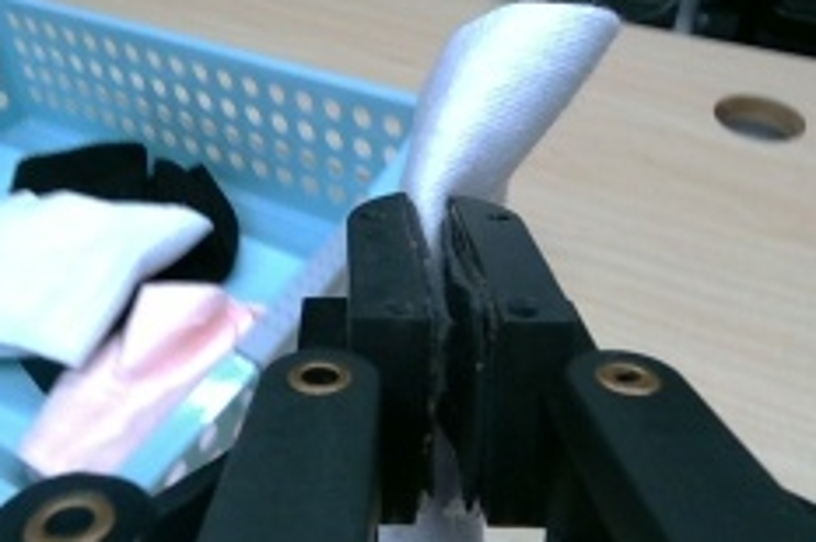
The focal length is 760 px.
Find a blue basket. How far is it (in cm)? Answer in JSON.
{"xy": [29, 78], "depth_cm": 44.0}
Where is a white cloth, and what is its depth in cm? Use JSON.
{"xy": [8, 277], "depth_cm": 31.1}
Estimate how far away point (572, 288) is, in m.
0.345
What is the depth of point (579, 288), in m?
0.345
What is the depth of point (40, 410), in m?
0.303
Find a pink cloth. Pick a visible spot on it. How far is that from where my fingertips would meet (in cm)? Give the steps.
Where the fingertips would meet: at (419, 253), depth: about 11.2 cm
Pink cloth: at (110, 400), depth: about 28.5 cm
Forward = object depth - fingertip depth = 28.5 - 11.2 = 17.3 cm
Right of the fingertips: about -10.2 cm
Down from the fingertips: about 6.6 cm
Straight-line distance = sqrt(forward^2 + right^2 + down^2) = sqrt(17.3^2 + (-10.2)^2 + 6.6^2) = 21.1 cm
